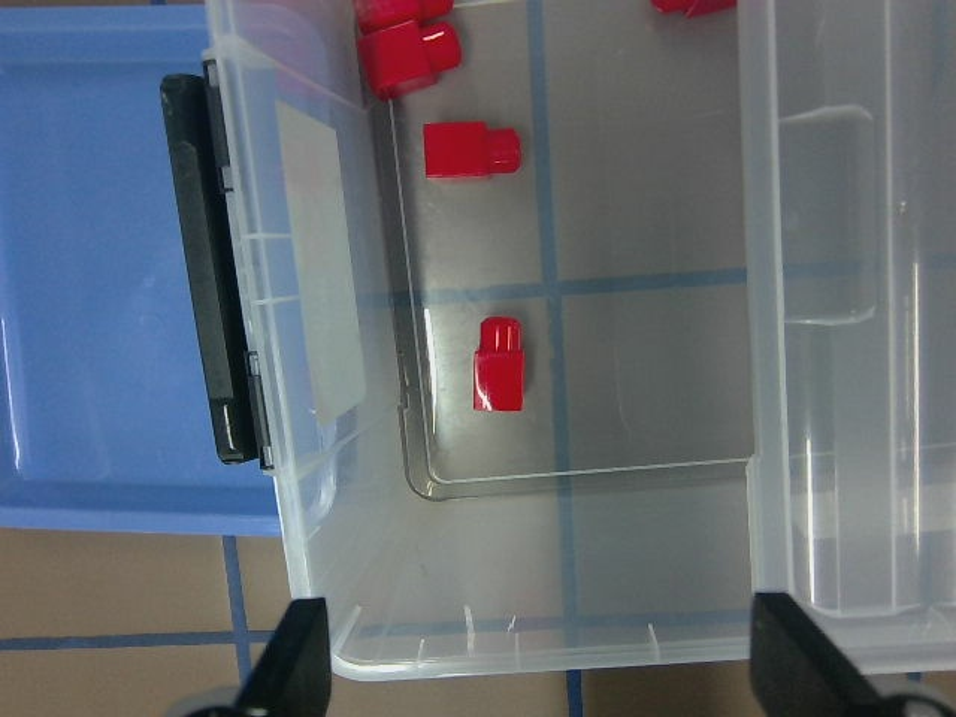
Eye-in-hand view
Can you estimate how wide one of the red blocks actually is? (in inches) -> Close to 1.3 inches.
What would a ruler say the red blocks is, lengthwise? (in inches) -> It comes to about 2.4 inches.
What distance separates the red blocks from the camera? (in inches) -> It's 17.0 inches away.
